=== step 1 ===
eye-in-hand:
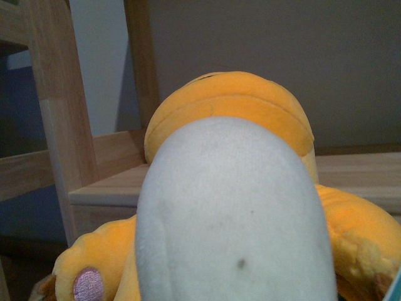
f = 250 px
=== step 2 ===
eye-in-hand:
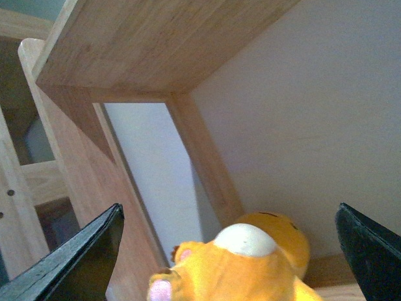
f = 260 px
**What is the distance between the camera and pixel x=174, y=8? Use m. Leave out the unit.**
0.290

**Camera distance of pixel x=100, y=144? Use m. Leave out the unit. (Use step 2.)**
0.337

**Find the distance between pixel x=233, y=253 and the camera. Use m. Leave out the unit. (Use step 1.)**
0.072

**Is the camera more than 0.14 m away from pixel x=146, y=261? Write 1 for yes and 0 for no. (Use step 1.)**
0

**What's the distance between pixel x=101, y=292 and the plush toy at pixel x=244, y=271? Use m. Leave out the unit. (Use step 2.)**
0.180

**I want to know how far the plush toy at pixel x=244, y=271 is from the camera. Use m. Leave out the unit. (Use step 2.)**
0.235

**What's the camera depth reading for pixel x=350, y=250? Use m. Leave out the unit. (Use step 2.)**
0.092

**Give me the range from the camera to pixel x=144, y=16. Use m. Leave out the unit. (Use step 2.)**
0.280

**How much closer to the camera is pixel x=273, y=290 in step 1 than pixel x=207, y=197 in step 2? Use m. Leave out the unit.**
0.386

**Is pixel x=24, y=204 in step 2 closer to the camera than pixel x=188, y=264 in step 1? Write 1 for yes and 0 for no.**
0

